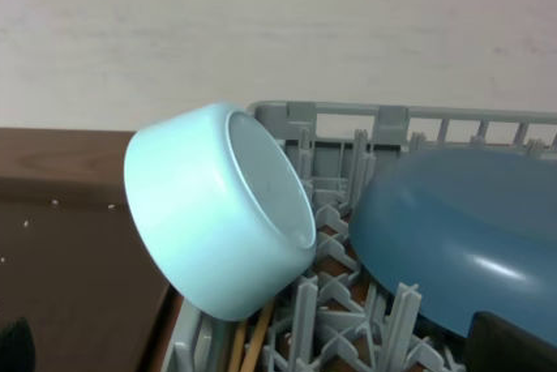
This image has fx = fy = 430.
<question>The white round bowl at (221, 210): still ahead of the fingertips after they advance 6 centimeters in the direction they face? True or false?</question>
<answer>True</answer>
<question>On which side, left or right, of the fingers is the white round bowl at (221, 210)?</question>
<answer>Left</answer>
